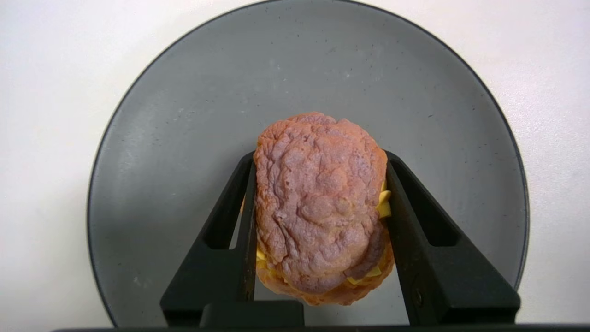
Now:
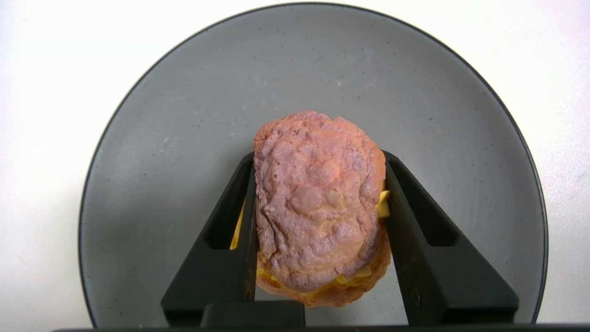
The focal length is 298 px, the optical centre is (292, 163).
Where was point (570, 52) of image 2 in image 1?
[573, 58]
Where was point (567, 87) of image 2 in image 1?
[568, 91]
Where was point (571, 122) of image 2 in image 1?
[570, 123]
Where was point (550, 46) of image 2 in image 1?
[554, 52]
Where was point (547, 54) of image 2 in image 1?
[551, 59]
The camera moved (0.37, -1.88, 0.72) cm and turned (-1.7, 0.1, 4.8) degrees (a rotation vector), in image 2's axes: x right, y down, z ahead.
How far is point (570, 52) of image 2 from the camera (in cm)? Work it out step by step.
Match in image 1: (573, 58)
Lens distortion: small
Corrected for the turn = (573, 58) rotated by (1.7, -0.1, -4.8) degrees = (565, 25)
Shift in y = 25 - 52 = -27 px
Pixels from centre = 25 - 163 = -138 px
Depth = (focal length * move down - pixels from centre * move ahead) / shift = (298 * (-1.88) - (-138) * 0.72) / (-27) = (-560.24 - (-99.36)) / (-27) = -460.88 / (-27) = 17.1 cm
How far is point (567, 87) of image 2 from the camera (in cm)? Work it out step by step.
Match in image 1: (568, 91)
Lens distortion: small
Corrected for the turn = (568, 91) rotated by (1.7, -0.1, -4.8) degrees = (562, 59)
Shift in y = 59 - 87 = -28 px
Pixels from centre = 59 - 163 = -104 px
Depth = (focal length * move down - pixels from centre * move ahead) / shift = (298 * (-1.88) - (-104) * 0.72) / (-28) = (-560.24 - (-74.88)) / (-28) = -485.36 / (-28) = 17.3 cm
